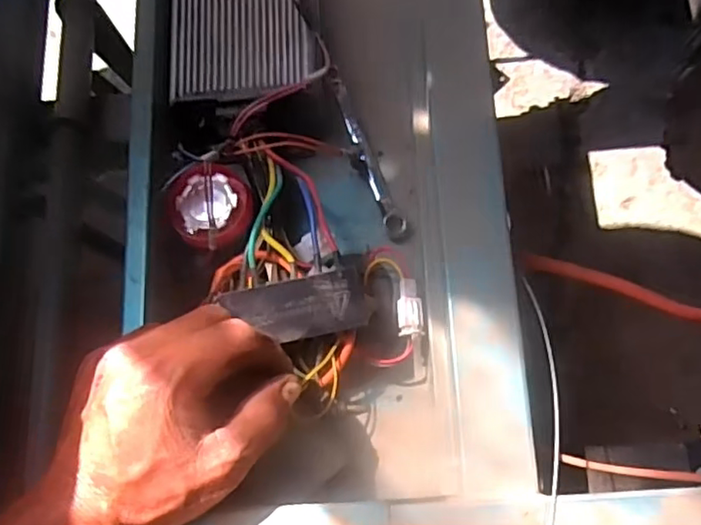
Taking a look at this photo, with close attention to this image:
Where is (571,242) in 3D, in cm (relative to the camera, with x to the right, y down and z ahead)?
(25.4, -1.7, 71.1)

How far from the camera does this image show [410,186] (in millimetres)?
433

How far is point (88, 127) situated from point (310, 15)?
0.17 meters

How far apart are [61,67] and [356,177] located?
0.23m

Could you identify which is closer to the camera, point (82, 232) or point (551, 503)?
point (551, 503)

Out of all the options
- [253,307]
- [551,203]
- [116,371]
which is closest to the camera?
[116,371]

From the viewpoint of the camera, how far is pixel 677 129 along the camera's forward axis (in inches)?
20.41

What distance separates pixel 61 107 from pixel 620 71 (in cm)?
75.0

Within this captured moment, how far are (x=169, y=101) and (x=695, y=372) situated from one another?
0.56 m

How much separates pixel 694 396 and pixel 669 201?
0.25 metres

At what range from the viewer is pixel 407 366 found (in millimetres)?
386

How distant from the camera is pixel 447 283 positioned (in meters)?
0.35

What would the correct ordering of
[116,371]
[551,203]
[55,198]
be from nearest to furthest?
[116,371] < [55,198] < [551,203]

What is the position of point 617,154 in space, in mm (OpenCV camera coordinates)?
(323, -123, 763)

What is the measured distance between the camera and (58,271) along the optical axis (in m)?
0.42

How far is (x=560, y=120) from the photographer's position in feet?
2.53

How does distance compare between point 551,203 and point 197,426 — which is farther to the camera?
point 551,203

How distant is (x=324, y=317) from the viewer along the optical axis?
0.35 meters

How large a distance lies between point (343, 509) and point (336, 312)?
0.11 metres

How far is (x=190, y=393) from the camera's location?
0.907ft

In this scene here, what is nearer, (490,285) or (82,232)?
(490,285)

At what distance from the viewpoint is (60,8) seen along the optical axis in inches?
19.42

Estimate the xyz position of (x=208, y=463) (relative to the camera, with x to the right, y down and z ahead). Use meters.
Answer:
(-0.065, 0.094, 0.273)
